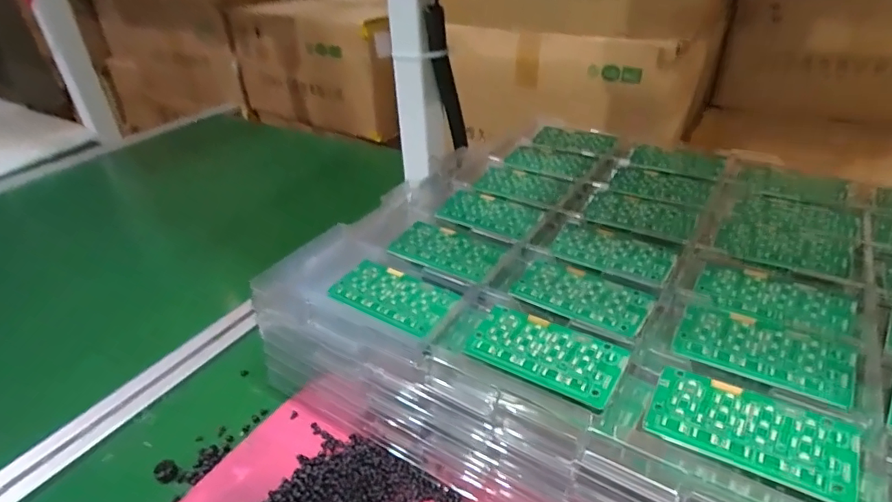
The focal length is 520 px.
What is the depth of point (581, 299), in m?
0.37
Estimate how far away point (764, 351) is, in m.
0.32
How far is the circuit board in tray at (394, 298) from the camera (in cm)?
37.7
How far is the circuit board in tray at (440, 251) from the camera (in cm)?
42.7
